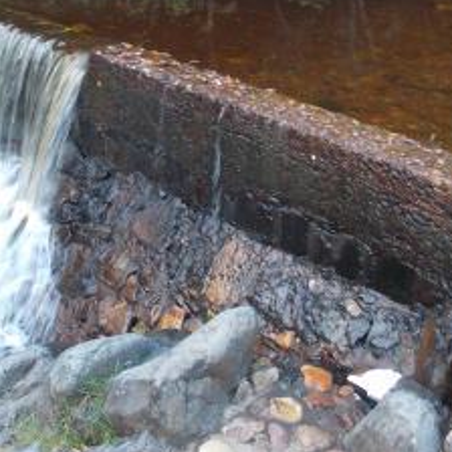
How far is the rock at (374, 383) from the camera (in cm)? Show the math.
Edges: (347, 376), (403, 376)
Physical size ≈ 22.3 cm
Size in pixels = 403 - 347 = 56 px
Focal length ≈ 900 px
Depth = focal length * physical size / size in pixels = 900 * 22.3 / 56 = 358.4 cm
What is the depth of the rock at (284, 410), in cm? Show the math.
Edges: (268, 410), (303, 410)
Physical size ≈ 12.8 cm
Size in pixels = 303 - 268 = 35 px
Depth = focal length * physical size / size in pixels = 900 * 12.8 / 35 = 329.1 cm
